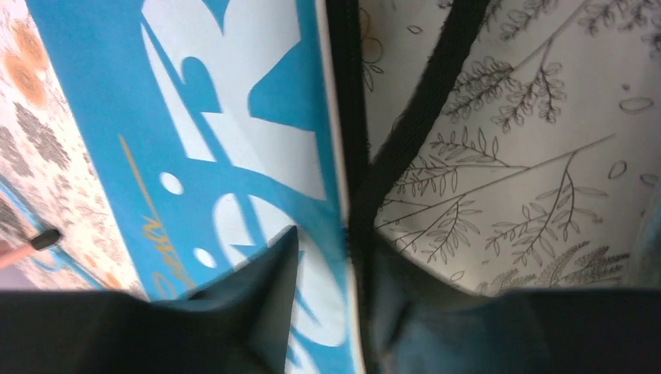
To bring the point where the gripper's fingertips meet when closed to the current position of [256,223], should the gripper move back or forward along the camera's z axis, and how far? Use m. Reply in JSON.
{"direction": "forward", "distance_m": 0.032}

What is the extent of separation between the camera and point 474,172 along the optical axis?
125 mm

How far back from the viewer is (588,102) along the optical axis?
98mm

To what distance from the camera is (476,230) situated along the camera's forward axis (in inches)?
5.40

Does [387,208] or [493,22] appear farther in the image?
[387,208]

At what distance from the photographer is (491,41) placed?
0.101 meters

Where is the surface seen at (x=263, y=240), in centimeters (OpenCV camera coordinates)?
(-3.8, 2.7, 18.5)

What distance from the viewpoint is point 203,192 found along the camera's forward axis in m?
0.190

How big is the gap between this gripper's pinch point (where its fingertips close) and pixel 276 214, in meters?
0.033

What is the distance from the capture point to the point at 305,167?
0.141 meters

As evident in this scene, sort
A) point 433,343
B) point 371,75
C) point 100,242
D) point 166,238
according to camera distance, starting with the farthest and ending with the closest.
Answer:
point 100,242 → point 166,238 → point 371,75 → point 433,343

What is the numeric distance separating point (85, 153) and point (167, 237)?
0.344 ft

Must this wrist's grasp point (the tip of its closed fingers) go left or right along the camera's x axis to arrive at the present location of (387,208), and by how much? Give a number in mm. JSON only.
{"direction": "right", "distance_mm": 25}

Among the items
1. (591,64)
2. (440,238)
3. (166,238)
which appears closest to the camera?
(591,64)

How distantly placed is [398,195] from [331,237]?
0.113ft

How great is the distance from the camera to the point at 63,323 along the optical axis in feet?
0.104

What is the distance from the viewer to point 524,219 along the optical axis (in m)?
0.126

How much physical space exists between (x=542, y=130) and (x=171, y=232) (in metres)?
0.222

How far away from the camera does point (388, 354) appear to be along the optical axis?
0.294 ft

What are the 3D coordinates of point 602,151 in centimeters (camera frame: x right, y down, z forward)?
(8.3, -1.2, 10.3)

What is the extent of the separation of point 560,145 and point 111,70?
0.674ft

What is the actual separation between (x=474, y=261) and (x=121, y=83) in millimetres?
195

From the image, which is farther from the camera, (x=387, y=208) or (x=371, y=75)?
(x=387, y=208)

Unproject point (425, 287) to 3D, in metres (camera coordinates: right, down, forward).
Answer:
(0.021, 0.023, 0.079)

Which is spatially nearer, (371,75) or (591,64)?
(591,64)

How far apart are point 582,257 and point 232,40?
15.5cm

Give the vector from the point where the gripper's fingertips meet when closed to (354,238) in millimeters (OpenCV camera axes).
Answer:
(10, 2, -6)
